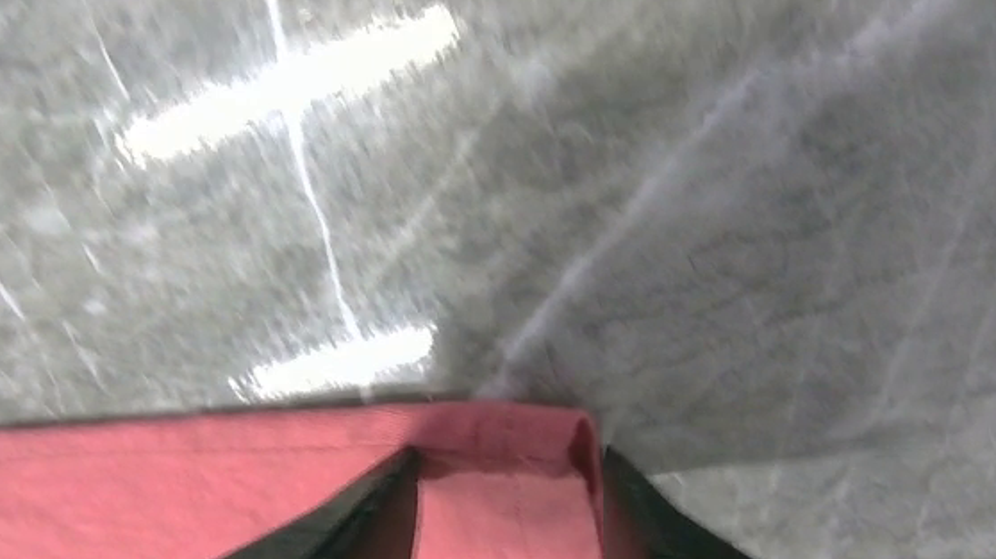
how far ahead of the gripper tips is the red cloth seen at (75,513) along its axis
0.006 m.

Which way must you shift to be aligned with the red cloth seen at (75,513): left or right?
Left.

